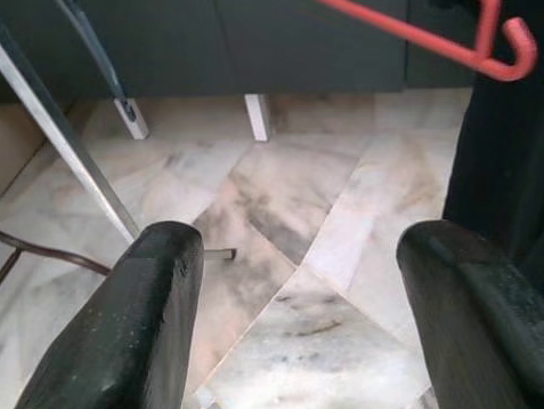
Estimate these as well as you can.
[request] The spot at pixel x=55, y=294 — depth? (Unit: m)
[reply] 1.05 metres.
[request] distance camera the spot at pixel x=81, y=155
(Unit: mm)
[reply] 542 millimetres.
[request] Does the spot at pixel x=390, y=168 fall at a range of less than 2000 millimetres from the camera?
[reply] Yep.
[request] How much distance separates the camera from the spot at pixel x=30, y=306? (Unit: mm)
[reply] 1035 millimetres.
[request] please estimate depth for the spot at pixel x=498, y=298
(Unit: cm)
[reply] 7 centimetres.
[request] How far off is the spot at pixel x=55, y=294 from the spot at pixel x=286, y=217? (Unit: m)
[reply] 0.56 metres.
